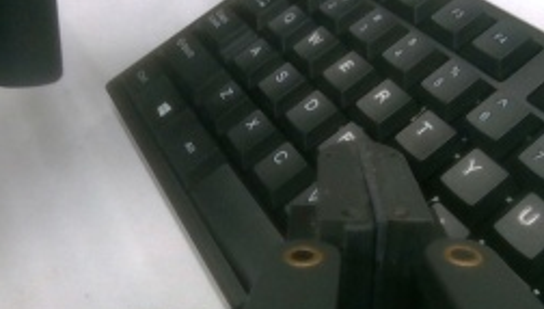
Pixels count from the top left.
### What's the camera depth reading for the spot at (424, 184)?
Roughly 12.8 centimeters.

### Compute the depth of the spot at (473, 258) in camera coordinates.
Roughly 6.7 centimeters.

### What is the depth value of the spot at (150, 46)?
Roughly 23.1 centimeters.

